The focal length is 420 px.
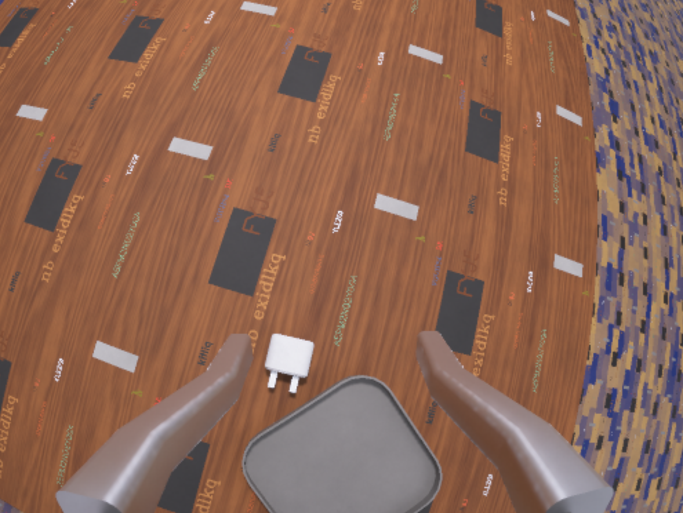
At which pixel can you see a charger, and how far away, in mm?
(289, 359), 398 mm

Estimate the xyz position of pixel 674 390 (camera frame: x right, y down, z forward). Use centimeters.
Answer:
(157.7, 62.6, 145.7)

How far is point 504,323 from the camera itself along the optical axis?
469 millimetres

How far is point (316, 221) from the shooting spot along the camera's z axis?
1.507ft

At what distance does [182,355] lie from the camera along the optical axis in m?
0.401

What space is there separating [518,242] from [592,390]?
4.242 ft

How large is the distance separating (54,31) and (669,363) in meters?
2.380

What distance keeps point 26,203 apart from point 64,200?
57 mm

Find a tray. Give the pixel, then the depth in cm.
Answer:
(342, 465), 39.8 cm

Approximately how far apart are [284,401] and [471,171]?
14.04 inches

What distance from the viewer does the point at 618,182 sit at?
1.651 m

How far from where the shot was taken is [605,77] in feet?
6.010

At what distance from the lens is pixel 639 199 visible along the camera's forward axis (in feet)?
5.439

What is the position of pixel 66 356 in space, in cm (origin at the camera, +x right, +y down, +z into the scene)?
(-29.7, 11.1, 37.6)

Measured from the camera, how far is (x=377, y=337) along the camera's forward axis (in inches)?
17.32

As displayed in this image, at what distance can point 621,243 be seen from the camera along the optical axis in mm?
1569
